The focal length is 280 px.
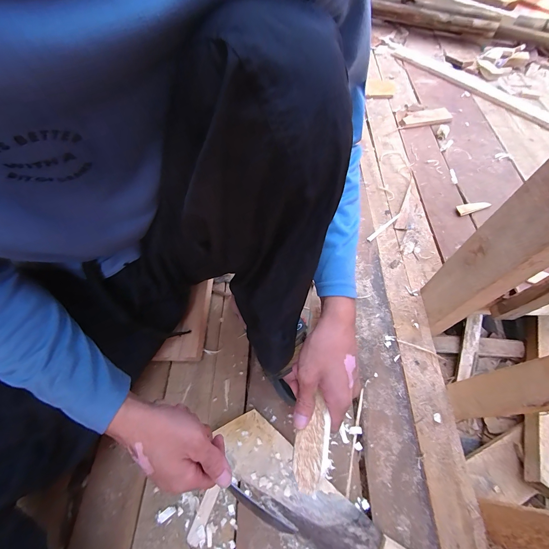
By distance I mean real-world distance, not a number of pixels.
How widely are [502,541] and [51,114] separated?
2.218ft

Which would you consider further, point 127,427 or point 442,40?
point 442,40

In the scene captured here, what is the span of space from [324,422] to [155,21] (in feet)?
1.215

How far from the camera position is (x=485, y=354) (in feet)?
2.803

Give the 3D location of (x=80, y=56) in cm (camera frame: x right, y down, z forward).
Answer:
(-10.5, -11.8, 15.0)

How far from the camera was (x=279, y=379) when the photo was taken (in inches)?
18.96

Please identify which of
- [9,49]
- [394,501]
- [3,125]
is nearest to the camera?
[9,49]

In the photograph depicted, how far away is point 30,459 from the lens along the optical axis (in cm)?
31.2

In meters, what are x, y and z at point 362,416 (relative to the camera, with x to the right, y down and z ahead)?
(0.155, 0.250, 0.486)

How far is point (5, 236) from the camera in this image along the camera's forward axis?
22.5cm

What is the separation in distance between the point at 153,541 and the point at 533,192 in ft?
2.300

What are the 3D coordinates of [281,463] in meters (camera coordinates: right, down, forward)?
(0.012, 0.297, 0.435)

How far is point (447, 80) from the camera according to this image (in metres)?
1.103

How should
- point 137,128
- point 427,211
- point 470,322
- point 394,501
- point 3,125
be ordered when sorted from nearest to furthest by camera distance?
point 3,125 < point 137,128 < point 394,501 < point 427,211 < point 470,322

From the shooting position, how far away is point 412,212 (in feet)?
2.429

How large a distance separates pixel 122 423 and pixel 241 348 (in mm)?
292

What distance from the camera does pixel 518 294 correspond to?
0.589 metres

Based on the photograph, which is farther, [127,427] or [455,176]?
[455,176]

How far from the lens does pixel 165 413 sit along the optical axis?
0.951 feet

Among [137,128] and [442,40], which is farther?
[442,40]

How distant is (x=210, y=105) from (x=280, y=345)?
10.36 inches

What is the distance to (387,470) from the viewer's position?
1.459 feet

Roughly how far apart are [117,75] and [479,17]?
1841 millimetres
